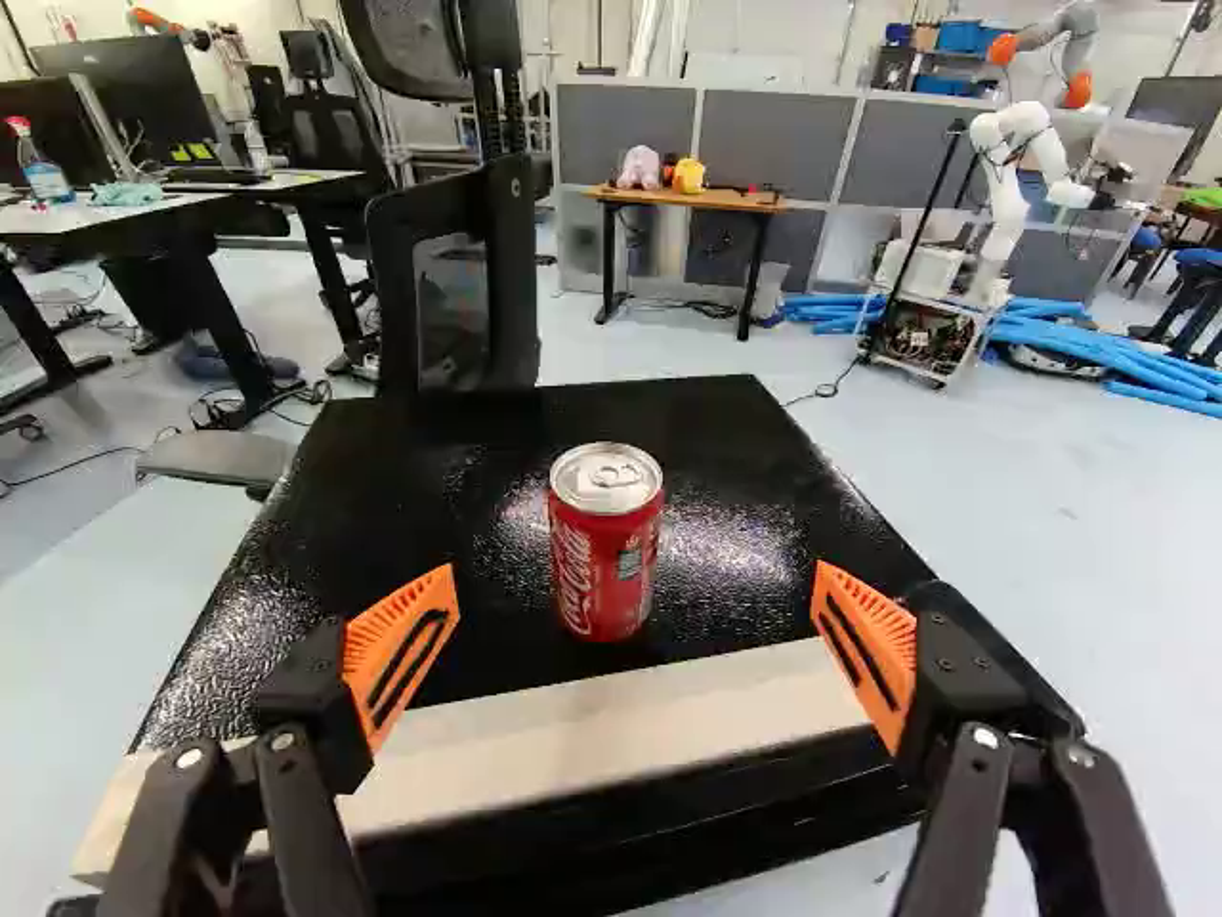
How wide is the red drink can at column 608, row 543, for grasping purposes?
Approx. 2 inches
Which is the more faraway one, the small wooden-topped table at column 688, row 197 or the red drink can at column 608, row 543?
The small wooden-topped table
how far away is the pale strip at column 590, row 736 from the camera in this shot
Approx. 9 inches
